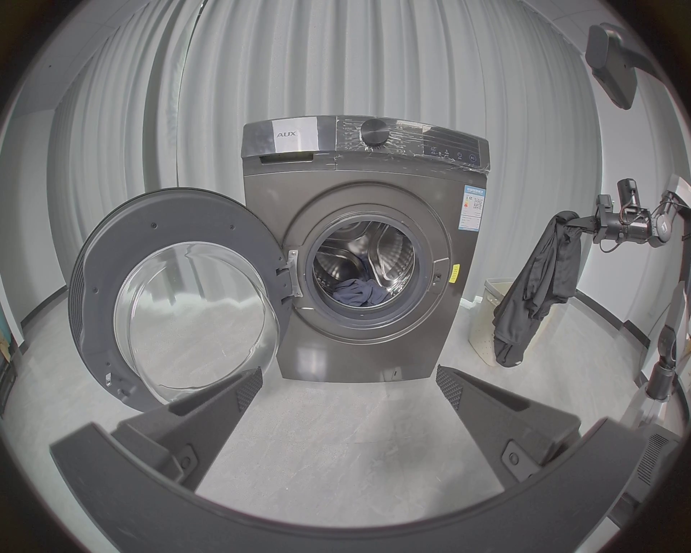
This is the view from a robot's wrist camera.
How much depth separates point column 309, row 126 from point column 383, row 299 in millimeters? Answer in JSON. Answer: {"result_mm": 291}
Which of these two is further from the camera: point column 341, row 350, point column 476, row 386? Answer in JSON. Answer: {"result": "point column 341, row 350"}
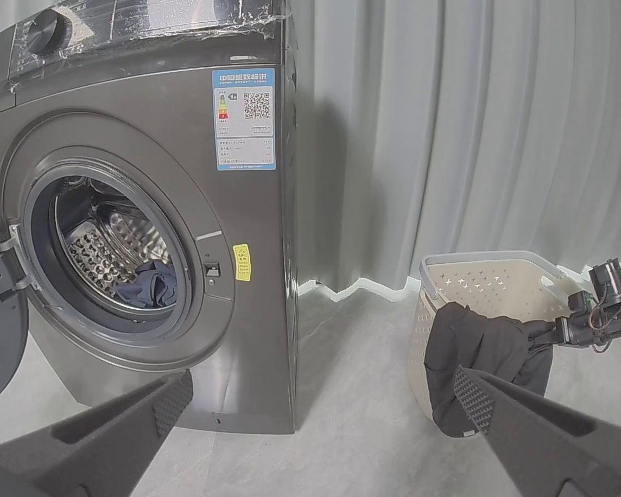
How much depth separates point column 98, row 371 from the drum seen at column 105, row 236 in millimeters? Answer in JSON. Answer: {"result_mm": 166}
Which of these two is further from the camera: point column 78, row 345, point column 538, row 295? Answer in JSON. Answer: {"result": "point column 538, row 295"}
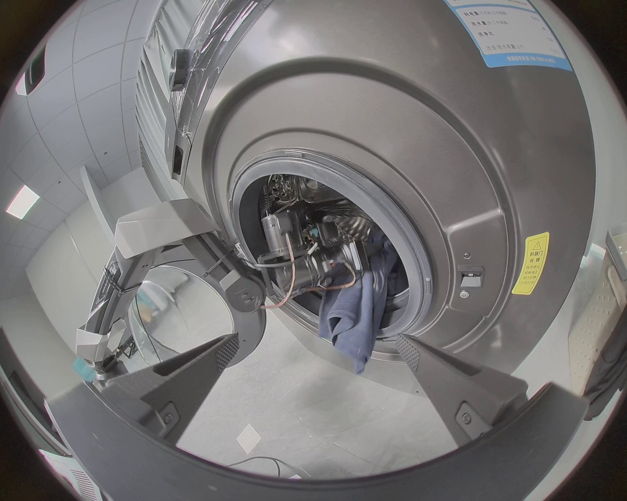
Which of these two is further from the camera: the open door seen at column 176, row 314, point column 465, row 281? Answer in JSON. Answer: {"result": "open door seen at column 176, row 314"}
